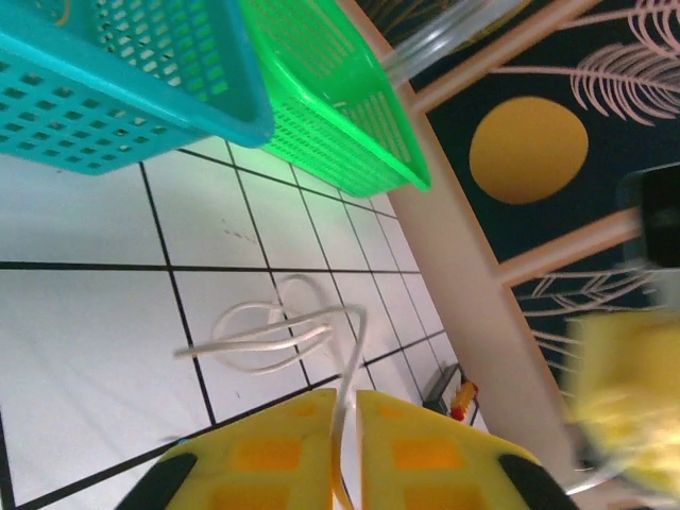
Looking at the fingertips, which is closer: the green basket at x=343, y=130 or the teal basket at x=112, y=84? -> If you compare the green basket at x=343, y=130 and the teal basket at x=112, y=84, the one nearest the gripper jaws is the teal basket.
